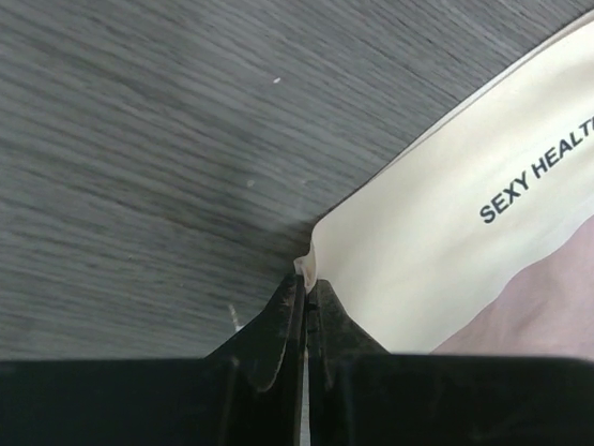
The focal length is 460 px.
Measure how far the spot at pixel 498,74 and the spot at pixel 264,28 are from each other. (Unit: inches) No need to be exact. Tell me briefly. -> About 3 inches, straight-line.
Which is closer to where the photo was taken from, the spot at pixel 351,327 or the spot at pixel 397,190? Tell me briefly. -> I'd say the spot at pixel 351,327.
What is the Euclidean distance between the spot at pixel 394,43 and the spot at pixel 397,190? (Unit: inches) No need to be exact. Tell me briefly. -> They're about 2 inches apart.
Tell me the distance from the viewpoint to the spot at pixel 178,255. (Unit: inches) No need to be exact. Tell me briefly. -> Approximately 5 inches.
Is the spot at pixel 498,74 out past 8 inches from the camera? True or false? -> false
